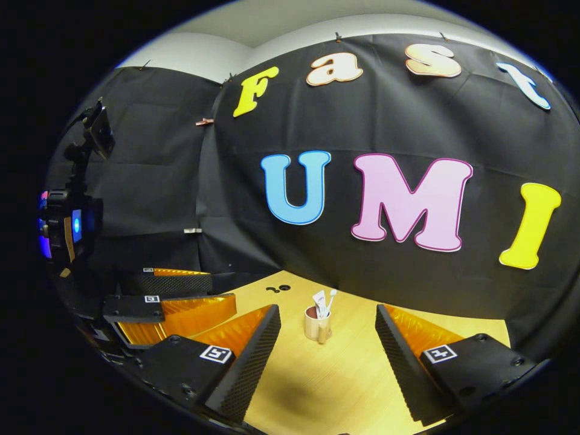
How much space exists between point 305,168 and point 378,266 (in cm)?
47.6

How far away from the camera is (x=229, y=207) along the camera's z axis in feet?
3.279

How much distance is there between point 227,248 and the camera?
3.445ft

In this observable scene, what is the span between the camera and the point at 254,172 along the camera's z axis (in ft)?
2.689

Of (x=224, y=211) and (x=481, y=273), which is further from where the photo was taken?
(x=224, y=211)

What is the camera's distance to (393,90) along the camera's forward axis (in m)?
0.426

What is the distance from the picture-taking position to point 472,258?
14.58 inches

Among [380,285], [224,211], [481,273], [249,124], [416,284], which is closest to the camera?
[481,273]

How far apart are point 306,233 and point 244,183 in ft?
1.293

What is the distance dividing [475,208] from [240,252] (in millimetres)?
1069

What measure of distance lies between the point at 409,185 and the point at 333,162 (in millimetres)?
264

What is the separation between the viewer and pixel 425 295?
50.5 centimetres

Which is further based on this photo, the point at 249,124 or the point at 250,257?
the point at 250,257

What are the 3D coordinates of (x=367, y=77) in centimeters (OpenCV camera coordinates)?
(22.9, -55.6, 46.3)

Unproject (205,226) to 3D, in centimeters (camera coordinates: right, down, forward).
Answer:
(-49.9, 5.3, 105.7)

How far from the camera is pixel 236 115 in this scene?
81.1 centimetres

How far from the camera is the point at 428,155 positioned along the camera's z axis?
0.418m

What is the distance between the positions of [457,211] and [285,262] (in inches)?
31.05

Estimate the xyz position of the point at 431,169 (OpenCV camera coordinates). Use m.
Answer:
(0.384, -0.159, 0.421)

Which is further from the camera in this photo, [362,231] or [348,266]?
[348,266]

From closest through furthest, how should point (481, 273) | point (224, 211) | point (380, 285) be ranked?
point (481, 273) → point (380, 285) → point (224, 211)

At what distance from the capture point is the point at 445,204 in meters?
0.409

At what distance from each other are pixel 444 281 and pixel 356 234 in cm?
36.2
